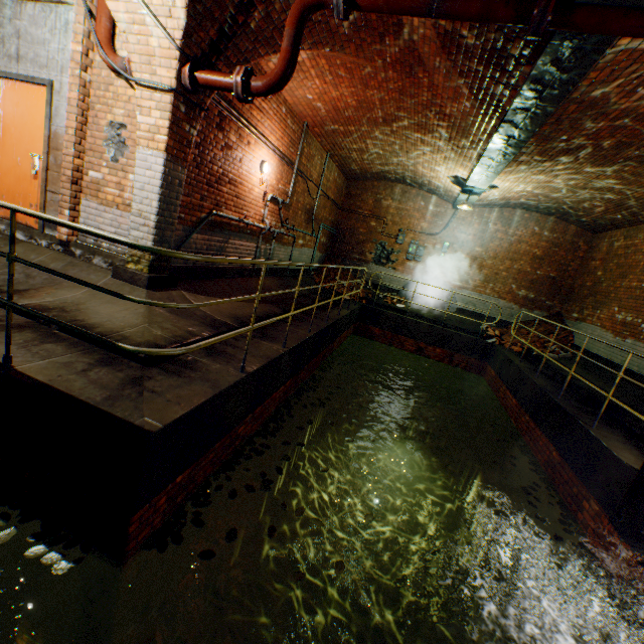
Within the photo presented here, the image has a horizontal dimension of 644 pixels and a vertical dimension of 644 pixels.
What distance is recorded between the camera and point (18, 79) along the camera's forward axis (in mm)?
4863

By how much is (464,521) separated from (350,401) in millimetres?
5315

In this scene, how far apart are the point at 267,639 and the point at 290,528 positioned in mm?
2098

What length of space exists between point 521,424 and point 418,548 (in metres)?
3.98

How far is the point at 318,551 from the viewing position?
24.0ft

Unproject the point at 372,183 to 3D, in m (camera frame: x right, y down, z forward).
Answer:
(2.09, -5.70, 13.27)

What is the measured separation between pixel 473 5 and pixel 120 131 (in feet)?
15.2

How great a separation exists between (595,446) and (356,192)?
11.7 m

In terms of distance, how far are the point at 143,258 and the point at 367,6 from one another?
161 inches

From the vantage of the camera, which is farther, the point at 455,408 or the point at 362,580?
the point at 455,408

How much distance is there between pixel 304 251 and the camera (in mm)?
11141

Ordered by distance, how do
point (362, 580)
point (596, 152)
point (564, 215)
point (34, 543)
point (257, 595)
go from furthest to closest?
1. point (564, 215)
2. point (362, 580)
3. point (596, 152)
4. point (257, 595)
5. point (34, 543)

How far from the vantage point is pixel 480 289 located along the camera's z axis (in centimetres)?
1276

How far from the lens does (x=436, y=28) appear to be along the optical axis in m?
4.26

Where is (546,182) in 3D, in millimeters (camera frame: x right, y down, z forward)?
(5975, -3703, 8555)

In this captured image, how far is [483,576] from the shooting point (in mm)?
3365

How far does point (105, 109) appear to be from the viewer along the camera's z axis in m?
4.65

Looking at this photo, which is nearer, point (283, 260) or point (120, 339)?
point (120, 339)

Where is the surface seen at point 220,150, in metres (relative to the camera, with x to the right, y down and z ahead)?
(-1.75, -2.97, 5.58)

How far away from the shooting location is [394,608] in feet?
21.7

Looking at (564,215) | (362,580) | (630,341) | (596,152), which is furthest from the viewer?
(564,215)

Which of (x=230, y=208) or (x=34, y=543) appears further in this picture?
(x=230, y=208)

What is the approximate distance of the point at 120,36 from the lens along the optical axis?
14.5 feet
